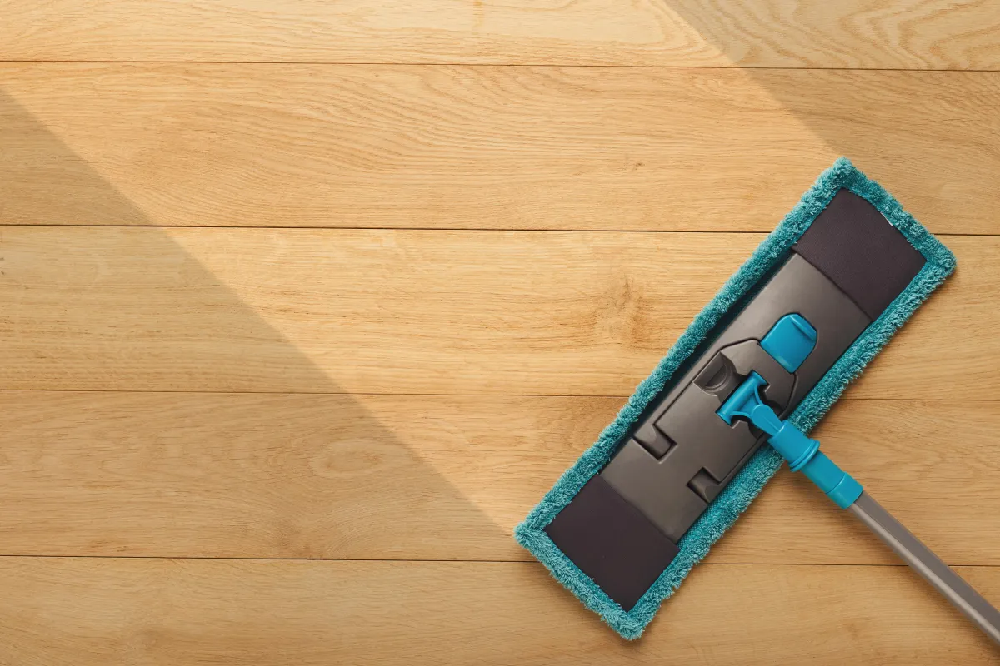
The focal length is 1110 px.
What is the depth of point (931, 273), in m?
0.97
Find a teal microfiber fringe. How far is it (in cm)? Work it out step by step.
Pixel: (767, 454)
Opposite edges: (571, 589), (899, 206)
Size in the image = √((899 - 571)² + (589 - 206)²) = 504 px
True size ≈ 43.0 cm
Distance = focal length × true size / size in the image = 1110 × 43.0 / 504 = 94.7 cm
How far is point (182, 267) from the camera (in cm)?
98.4
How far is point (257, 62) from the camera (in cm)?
99.8
